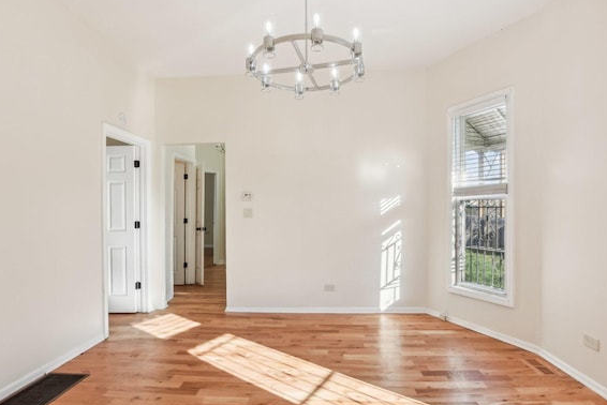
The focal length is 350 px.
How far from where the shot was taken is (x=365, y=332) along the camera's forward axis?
3684 millimetres

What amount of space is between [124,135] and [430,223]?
12.3ft

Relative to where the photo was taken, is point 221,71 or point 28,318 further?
point 221,71

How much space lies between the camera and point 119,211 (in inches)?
170

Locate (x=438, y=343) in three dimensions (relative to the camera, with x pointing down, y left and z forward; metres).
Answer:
(1.37, -1.31, 3.37)

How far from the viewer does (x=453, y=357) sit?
9.98 feet

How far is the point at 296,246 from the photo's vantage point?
14.6 feet

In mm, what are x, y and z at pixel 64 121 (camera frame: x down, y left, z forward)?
(-700, 2065, 3020)

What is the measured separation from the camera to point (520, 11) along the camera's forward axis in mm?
3177

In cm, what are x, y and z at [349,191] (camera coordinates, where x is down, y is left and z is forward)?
(-14, -58, 442)

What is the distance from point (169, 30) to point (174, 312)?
3.26 meters

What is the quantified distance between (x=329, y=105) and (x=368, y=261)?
2.05 meters

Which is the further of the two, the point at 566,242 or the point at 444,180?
the point at 444,180

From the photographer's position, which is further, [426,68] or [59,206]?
[426,68]

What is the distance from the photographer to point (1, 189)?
2387 millimetres

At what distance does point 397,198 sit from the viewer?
4.38m

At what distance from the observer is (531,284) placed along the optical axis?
321 cm

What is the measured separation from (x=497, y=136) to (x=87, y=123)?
407 cm

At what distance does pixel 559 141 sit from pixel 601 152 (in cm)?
43

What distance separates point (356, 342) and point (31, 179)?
10.2ft

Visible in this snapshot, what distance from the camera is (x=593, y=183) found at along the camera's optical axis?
8.50ft
